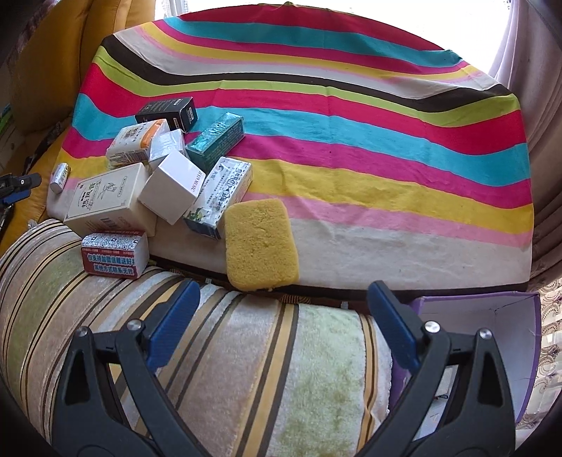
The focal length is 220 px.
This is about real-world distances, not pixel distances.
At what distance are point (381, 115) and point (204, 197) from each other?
29.5 cm

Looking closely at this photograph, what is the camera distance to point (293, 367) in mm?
100

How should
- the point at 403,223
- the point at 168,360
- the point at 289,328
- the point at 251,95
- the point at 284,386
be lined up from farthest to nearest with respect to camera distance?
1. the point at 251,95
2. the point at 403,223
3. the point at 289,328
4. the point at 284,386
5. the point at 168,360

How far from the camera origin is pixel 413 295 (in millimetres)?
162

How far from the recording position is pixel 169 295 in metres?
0.134

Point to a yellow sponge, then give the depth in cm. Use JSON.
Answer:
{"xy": [260, 242], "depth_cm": 14.9}

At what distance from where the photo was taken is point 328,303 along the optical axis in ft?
0.560

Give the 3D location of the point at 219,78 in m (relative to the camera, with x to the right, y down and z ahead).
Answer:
(-0.128, -0.277, 0.347)

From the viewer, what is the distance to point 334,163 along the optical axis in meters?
0.229

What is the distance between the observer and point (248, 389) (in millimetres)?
84

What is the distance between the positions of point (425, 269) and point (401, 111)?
0.948 ft

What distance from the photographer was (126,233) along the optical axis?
14.9 cm

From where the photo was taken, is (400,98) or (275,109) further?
(400,98)

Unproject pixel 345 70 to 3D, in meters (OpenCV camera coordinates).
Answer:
(0.141, -0.342, 0.397)

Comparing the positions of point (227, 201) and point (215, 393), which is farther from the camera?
point (227, 201)

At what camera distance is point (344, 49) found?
40.8 cm

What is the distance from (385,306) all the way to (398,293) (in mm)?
95

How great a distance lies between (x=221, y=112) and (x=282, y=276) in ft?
0.827
